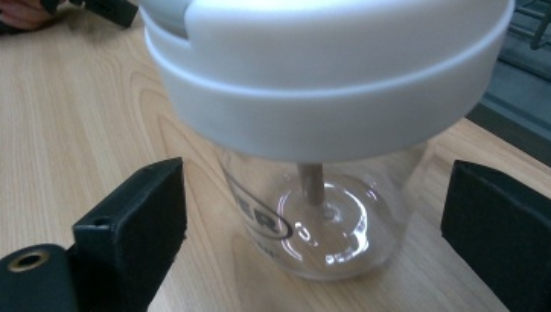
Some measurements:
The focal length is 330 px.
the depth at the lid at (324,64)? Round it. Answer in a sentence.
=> The picture puts the lid at (324,64) at a depth of 5 cm.
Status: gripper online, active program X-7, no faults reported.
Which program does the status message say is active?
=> X-7
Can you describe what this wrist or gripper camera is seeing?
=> A clear container with a white top stands on a light wood-grain surface, between two black gripper fingers. Some dark items are partly visible near the upper edges of the photo.
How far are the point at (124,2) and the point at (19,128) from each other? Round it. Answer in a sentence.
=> Measured in 3D, the distance from the point at (124,2) to the point at (19,128) is 15 cm.
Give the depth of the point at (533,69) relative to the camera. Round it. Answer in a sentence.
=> From the lens, the point at (533,69) is about 17 cm away.
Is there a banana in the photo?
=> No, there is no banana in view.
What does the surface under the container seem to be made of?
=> Wood or wood-look laminate
